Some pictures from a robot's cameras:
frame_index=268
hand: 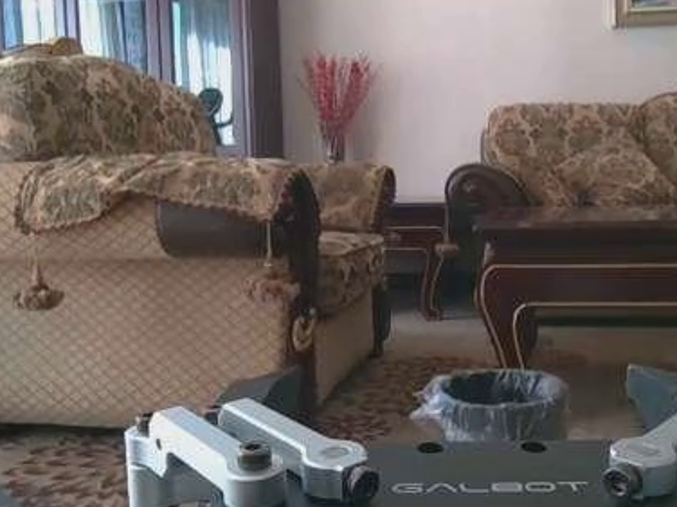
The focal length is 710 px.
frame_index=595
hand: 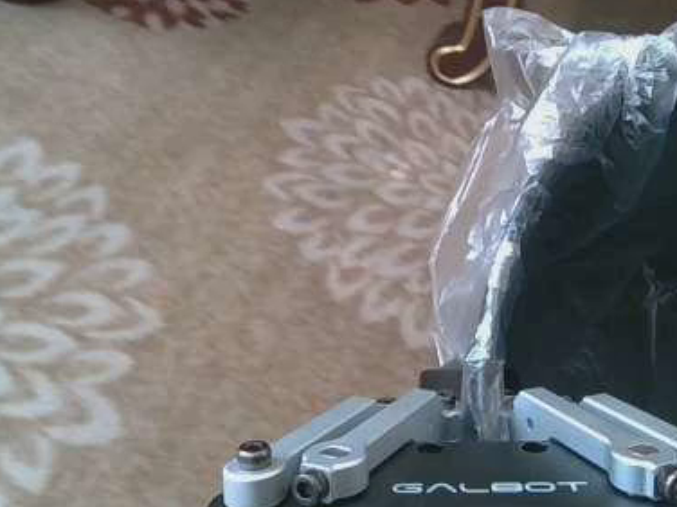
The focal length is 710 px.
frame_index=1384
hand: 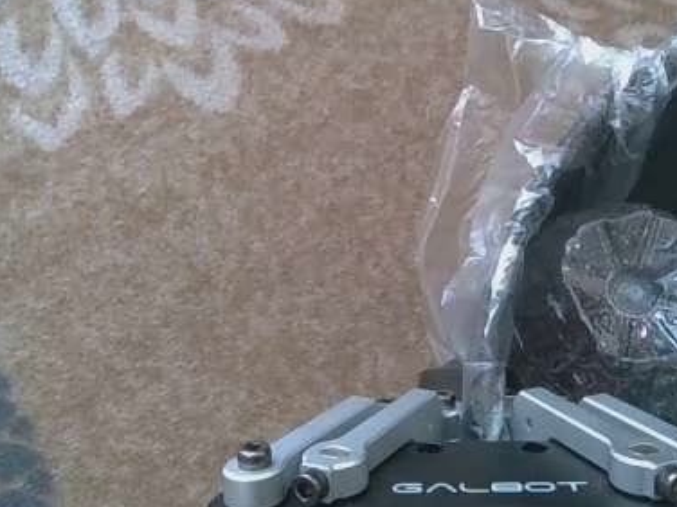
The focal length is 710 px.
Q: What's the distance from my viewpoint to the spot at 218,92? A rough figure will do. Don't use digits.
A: Forty-six centimetres.
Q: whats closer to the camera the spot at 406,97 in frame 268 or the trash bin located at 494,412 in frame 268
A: The trash bin located at 494,412 in frame 268.
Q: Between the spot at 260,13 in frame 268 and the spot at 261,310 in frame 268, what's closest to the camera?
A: The spot at 261,310 in frame 268.
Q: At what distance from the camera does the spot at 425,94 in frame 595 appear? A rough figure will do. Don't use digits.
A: Ninety-one centimetres.
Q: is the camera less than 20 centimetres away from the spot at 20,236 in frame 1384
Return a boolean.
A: False
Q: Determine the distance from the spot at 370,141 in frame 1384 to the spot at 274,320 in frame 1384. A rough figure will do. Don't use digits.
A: Thirteen centimetres.
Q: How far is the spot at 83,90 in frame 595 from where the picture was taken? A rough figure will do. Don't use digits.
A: Eighty centimetres.
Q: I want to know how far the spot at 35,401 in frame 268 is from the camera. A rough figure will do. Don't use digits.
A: One hundred seventy-nine centimetres.
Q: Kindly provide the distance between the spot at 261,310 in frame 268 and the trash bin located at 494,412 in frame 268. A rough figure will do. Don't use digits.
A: Sixty-nine centimetres.
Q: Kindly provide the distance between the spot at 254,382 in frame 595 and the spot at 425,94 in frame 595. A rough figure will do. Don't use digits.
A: Forty-seven centimetres.
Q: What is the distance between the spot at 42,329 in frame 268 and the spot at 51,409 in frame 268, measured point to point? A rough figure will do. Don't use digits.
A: Nineteen centimetres.
